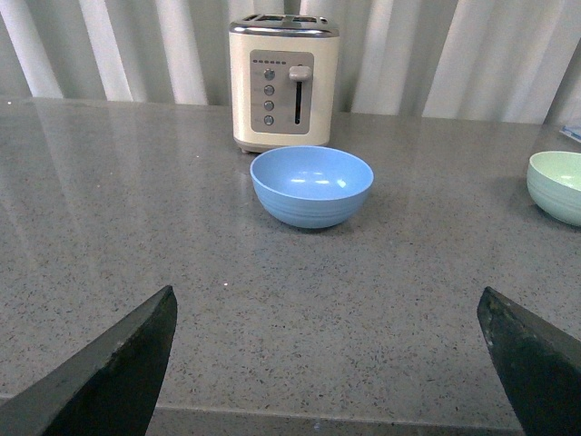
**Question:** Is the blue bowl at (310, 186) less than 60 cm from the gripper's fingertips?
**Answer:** Yes

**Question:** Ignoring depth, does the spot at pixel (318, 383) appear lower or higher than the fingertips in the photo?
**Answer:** Lower

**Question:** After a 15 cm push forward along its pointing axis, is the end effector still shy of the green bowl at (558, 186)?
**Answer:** Yes

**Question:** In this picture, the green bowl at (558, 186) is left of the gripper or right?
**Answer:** Right

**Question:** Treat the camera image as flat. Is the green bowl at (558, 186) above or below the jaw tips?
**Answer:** Above

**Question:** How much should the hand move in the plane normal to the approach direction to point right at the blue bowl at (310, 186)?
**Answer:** Right by 1.7 cm, then down by 11.5 cm

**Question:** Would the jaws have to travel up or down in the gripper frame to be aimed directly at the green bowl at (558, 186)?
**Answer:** Down

